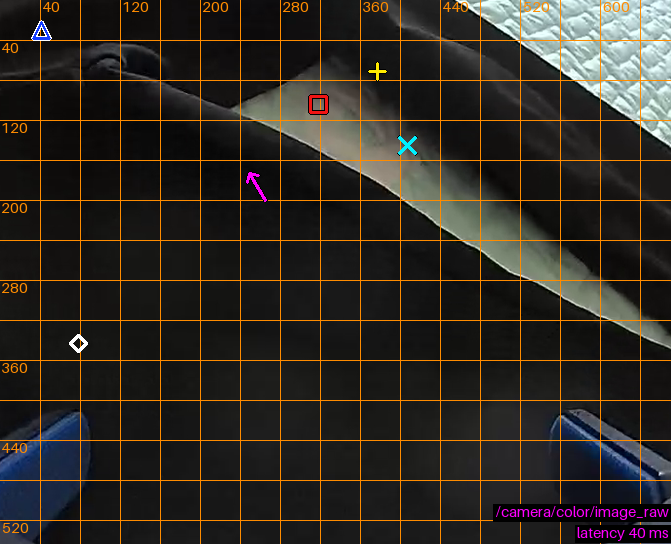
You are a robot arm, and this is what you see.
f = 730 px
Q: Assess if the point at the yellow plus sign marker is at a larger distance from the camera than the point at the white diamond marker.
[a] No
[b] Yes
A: [b]
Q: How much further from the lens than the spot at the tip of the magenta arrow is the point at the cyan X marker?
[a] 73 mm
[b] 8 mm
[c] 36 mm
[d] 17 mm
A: [a]
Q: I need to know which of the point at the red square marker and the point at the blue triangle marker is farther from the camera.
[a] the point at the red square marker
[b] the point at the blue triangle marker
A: [a]
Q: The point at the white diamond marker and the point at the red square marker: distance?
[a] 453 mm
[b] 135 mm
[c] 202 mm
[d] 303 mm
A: [b]
